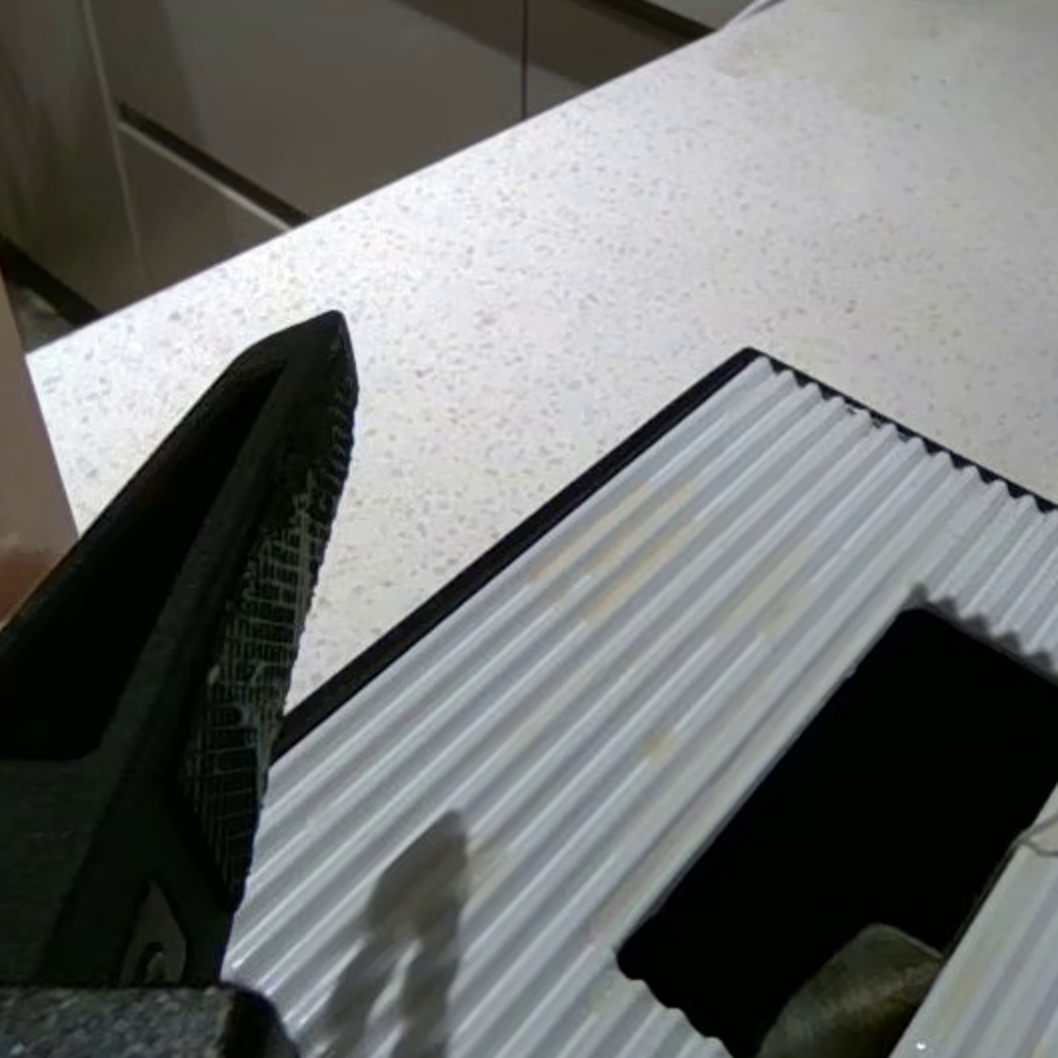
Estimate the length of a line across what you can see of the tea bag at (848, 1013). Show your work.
Real size ≈ 1.2 cm
Edges: (803, 984), (894, 1042)
Size in the image = √((894 - 803)² + (1042 - 984)²) = 108 px
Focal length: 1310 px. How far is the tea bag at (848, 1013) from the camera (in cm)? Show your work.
Distance = focal length · real size / size in the image = 1310 · 1.2 / 108 = 14.6 cm
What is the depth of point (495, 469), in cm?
41.8
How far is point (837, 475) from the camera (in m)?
0.203
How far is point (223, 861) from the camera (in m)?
0.089
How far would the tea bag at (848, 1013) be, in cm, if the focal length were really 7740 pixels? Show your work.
Distance = focal length · real size / size in the image = 7740 · 1.2 / 108 = 86.0 cm
